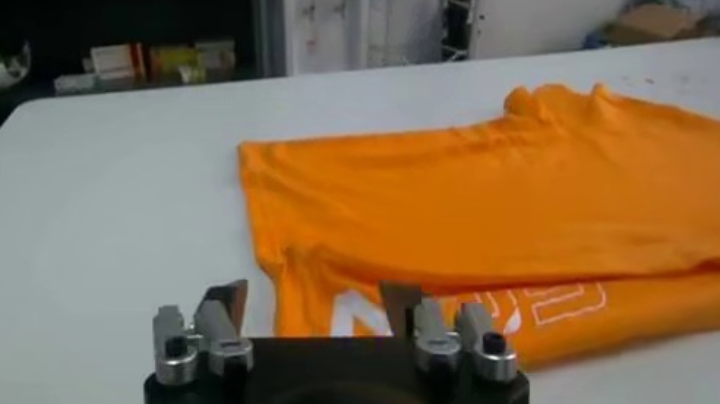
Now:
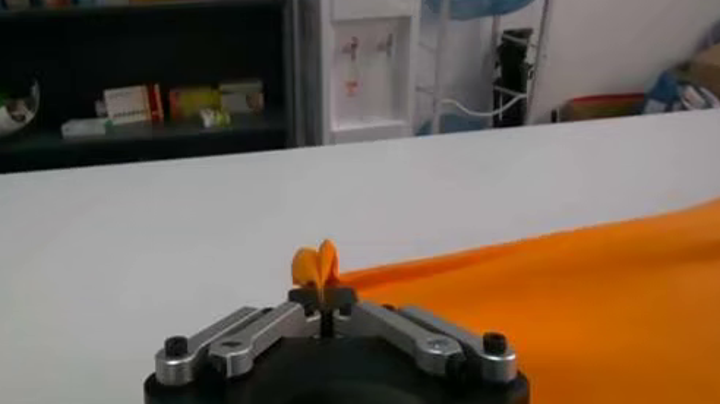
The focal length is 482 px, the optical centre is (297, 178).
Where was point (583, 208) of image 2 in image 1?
[420, 110]
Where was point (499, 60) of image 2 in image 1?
[446, 22]
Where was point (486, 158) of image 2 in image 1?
[374, 85]
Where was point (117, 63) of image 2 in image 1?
[102, 24]
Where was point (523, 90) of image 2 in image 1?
[464, 47]
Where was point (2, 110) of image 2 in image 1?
[0, 66]
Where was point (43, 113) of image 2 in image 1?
[33, 71]
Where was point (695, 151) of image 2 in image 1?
[509, 80]
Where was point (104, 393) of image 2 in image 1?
[143, 187]
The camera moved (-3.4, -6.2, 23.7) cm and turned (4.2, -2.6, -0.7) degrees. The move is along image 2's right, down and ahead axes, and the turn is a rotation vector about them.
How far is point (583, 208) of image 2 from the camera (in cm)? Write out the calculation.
Same point in image 1: (420, 110)
Lens distortion: small
Corrected for the turn = (420, 110) rotated by (-4.2, 2.6, 0.7) degrees = (443, 147)
Disparity in x = 443 − 583 = -140 px
Pixels from centre = 443 − 297 = 146 px
Depth = (focal length × move right − pixels from centre × move ahead) / disparity = (482 × (-3.4) − 146 × 23.7) / (-140) = (-1638.8 − 3460.2) / (-140) = -5099 / (-140) = 36.4 cm
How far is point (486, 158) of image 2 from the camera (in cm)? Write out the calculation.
Same point in image 1: (374, 85)
Lens distortion: small
Corrected for the turn = (374, 85) rotated by (-4.2, 2.6, 0.7) degrees = (397, 122)
Disparity in x = 397 − 486 = -89 px
Pixels from centre = 397 − 297 = 100 px
Depth = (focal length × move right − pixels from centre × move ahead) / disparity = (482 × (-3.4) − 100 × 23.7) / (-89) = (-1638.8 − 2370) / (-89) = -4008.8 / (-89) = 45.0 cm
